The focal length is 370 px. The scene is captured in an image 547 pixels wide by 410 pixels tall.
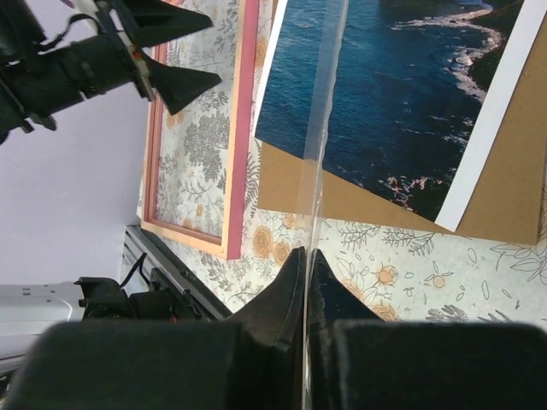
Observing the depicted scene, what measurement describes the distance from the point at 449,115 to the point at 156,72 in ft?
1.226

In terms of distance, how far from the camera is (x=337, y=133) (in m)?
0.348

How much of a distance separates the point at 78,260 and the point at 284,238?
0.622 meters

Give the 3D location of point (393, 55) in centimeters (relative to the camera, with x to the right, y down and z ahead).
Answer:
(10.1, -12.5, 30.2)

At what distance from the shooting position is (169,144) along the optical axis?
2.285ft

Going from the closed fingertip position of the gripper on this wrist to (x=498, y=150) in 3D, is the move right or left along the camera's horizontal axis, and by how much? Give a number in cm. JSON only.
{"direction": "right", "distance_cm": 13.6}

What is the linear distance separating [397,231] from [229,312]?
29.3 centimetres

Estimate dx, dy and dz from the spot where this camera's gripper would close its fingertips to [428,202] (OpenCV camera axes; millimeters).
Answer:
(103, -22, 120)

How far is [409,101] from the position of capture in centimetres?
28.8

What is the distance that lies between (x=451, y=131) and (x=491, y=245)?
86 millimetres

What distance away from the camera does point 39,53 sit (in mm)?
402

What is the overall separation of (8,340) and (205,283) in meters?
0.535

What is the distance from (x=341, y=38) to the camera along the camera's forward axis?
0.345 meters

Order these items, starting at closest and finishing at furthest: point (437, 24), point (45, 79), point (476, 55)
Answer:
point (476, 55) → point (437, 24) → point (45, 79)

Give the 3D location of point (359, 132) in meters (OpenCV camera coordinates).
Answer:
(0.078, -0.065, 0.330)

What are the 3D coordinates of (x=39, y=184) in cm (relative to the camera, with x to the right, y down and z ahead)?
(-45.6, -4.1, 76.8)

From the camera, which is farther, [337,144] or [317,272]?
[337,144]

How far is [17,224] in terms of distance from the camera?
76.8 centimetres

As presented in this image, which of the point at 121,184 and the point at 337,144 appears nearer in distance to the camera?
the point at 337,144

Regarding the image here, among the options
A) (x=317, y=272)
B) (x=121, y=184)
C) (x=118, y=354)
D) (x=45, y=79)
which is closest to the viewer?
(x=118, y=354)

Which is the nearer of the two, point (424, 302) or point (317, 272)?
point (317, 272)

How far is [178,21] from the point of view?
0.398 metres

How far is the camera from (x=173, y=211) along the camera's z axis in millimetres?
667

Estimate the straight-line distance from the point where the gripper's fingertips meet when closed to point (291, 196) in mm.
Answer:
257

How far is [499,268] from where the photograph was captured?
23.1cm

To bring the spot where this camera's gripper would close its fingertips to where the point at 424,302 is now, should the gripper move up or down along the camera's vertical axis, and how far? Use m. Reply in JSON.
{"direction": "down", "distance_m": 0.056}

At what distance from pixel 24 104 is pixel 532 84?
45.6cm
